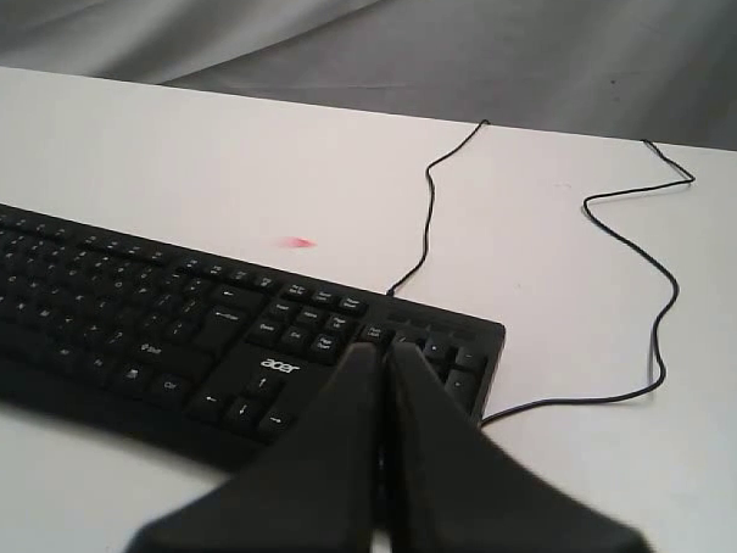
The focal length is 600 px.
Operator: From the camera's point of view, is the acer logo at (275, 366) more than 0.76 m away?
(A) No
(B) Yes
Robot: A
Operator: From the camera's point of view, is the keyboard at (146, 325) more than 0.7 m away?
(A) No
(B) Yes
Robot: A
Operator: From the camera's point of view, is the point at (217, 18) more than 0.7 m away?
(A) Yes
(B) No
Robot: A
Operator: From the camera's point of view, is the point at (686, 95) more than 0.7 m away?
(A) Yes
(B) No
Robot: A
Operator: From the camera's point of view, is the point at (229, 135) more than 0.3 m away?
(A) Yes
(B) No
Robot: A
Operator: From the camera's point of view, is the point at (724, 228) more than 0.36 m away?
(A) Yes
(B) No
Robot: A
